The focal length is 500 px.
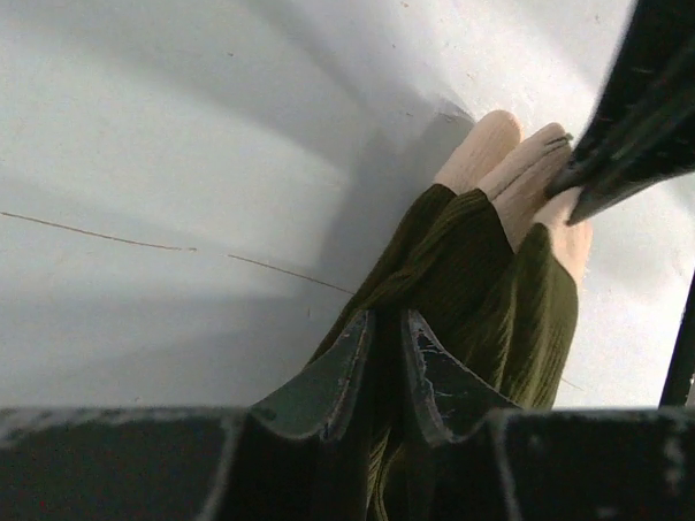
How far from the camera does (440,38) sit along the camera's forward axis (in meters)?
0.16

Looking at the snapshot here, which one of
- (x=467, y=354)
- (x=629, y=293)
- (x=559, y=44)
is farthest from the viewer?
(x=629, y=293)

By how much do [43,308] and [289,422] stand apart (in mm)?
69

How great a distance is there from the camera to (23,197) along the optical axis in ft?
0.35

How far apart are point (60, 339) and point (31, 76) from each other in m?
0.05

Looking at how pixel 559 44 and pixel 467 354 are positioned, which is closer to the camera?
pixel 467 354

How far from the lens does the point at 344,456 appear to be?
0.253 feet

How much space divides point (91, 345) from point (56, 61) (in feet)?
0.20

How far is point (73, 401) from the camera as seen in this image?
114 mm

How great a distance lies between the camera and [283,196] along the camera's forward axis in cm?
13.7

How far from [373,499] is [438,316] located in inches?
2.13

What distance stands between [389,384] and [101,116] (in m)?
0.09

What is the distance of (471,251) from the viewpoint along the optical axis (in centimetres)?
14.9

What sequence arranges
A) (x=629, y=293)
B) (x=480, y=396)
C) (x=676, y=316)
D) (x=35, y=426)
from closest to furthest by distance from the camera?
(x=35, y=426)
(x=480, y=396)
(x=629, y=293)
(x=676, y=316)

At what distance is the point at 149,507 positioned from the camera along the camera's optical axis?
0.104 feet

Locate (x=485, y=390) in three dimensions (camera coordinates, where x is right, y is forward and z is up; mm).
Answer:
(24, 85, -23)

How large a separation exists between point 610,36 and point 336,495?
0.24 metres

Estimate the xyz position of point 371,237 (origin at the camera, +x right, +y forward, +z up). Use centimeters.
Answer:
(0.8, 15.4, 0.7)

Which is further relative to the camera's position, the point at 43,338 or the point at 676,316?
the point at 676,316

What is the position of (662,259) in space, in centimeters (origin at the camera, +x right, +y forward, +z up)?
(18.2, 26.9, 0.1)

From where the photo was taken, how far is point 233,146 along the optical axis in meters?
0.13

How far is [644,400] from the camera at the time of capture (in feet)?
0.90

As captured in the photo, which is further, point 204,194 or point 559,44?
point 559,44
